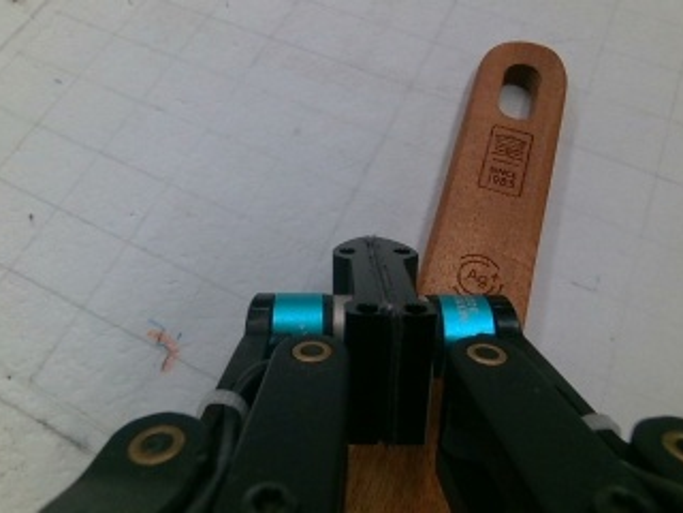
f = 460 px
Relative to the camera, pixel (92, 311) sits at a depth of 11.2 cm.
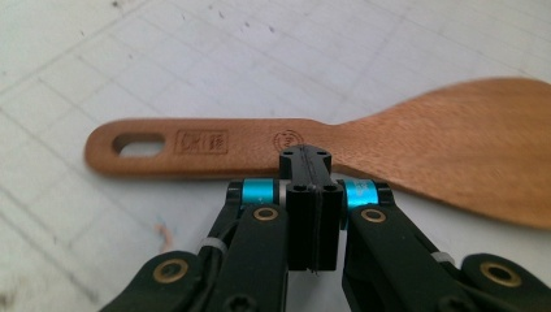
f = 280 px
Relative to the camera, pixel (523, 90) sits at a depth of 13.9 cm.
